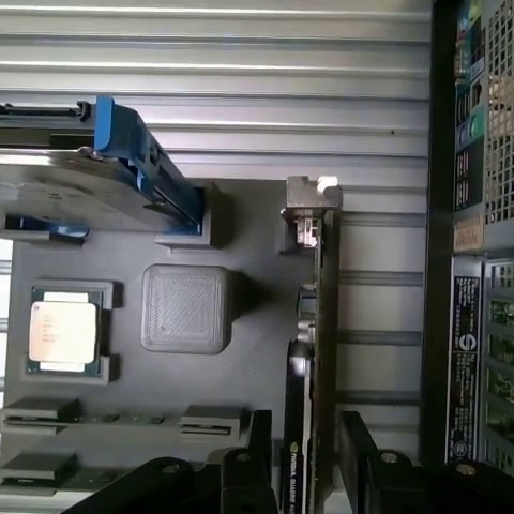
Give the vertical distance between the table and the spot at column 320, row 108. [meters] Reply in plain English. It's 0.000 m up.
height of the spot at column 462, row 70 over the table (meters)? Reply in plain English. It's 0.035 m up.
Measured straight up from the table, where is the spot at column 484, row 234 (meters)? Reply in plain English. It's 0.062 m up.
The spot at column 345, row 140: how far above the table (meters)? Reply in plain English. It's 0.000 m up.
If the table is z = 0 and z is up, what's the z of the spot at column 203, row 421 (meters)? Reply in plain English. Its height is 0.028 m.
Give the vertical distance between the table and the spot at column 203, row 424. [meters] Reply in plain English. Its height is 0.028 m.
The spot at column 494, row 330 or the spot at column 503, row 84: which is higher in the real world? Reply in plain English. The spot at column 503, row 84 is higher.
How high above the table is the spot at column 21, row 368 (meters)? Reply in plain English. Its height is 0.018 m.
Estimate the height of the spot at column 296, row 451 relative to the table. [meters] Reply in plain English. Its height is 0.080 m.
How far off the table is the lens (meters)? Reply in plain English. It's 0.284 m up.
